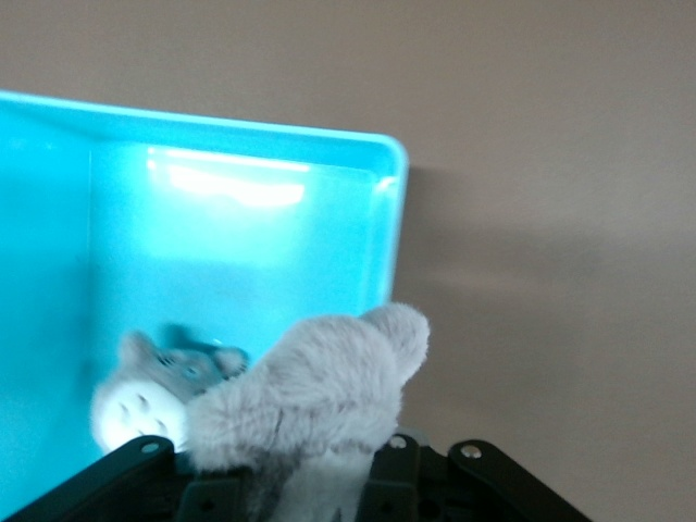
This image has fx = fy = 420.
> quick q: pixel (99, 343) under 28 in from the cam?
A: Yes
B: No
A
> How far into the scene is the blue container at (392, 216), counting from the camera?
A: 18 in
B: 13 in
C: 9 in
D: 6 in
C
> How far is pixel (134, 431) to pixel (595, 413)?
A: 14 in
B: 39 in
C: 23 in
A
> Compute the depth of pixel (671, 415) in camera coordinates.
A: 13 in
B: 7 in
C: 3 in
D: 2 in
A
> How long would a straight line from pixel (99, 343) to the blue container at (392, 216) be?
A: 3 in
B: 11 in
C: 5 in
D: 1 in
B
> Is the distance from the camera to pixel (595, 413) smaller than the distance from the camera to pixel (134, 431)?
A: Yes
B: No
B
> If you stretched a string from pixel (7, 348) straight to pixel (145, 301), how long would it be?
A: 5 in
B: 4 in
B
